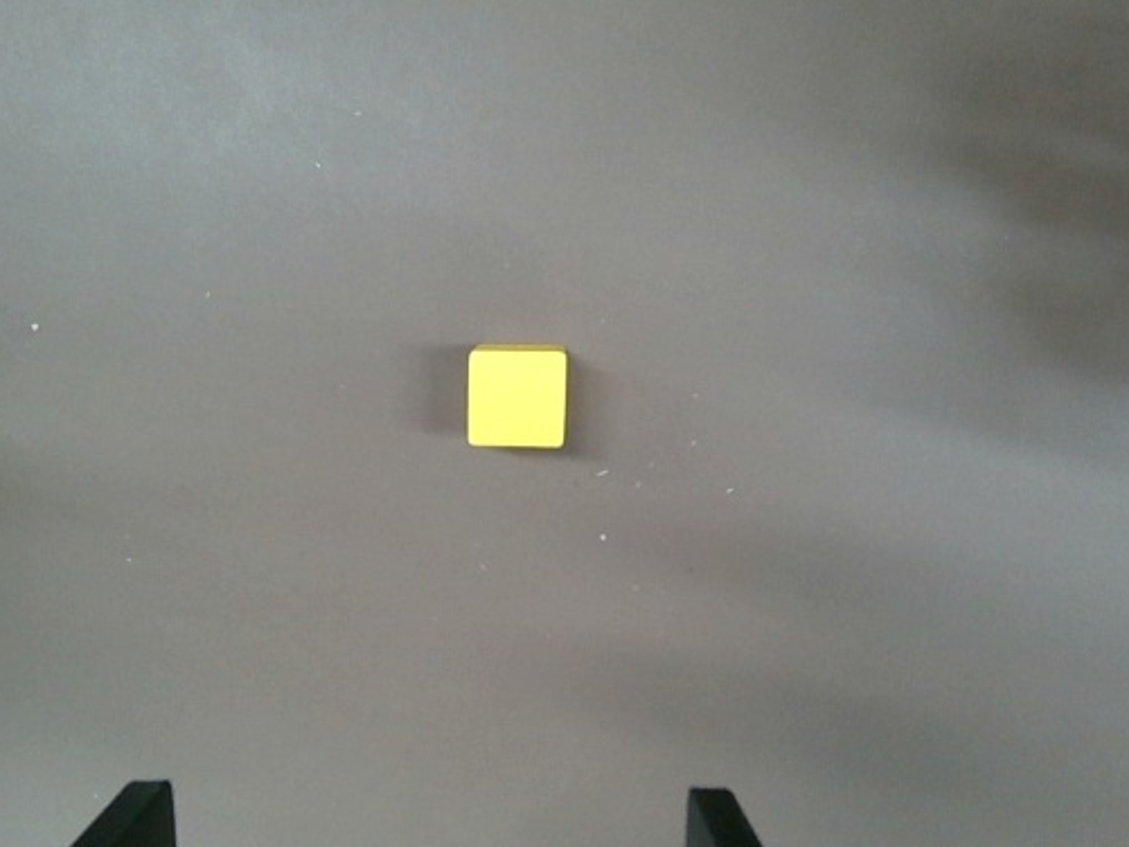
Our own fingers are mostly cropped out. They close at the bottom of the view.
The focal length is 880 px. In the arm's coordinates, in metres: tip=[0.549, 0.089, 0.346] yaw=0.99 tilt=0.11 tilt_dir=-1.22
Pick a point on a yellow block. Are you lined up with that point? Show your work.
Yellow block: pixel (514, 381)
Where the gripper would land: (513, 469)
Gap right in the image ≈ 0.003 m
Gap up in the image ≈ 0.054 m
Image right, in the arm's axes = (cos(yaw), sin(yaw)) = (cos(0.99), sin(0.99)) = (0.549, 0.836)
Image up, in the arm's axes = (-sin(yaw), cos(yaw)) = (-0.836, 0.549)
Move = gap right × image right + gap up × image up = 0.003 × (0.549, 0.836) + 0.054 × (-0.836, 0.549) = (-0.043, 0.032) m
Target = tip + move = (0.549, 0.089) + (-0.043, 0.032) = (0.506, 0.121) m
Distance to move = √((-0.043)² + 0.032²) = 0.054 m
Lined up (within 0.02 m)? 0.054 ≥ 0.02, so no
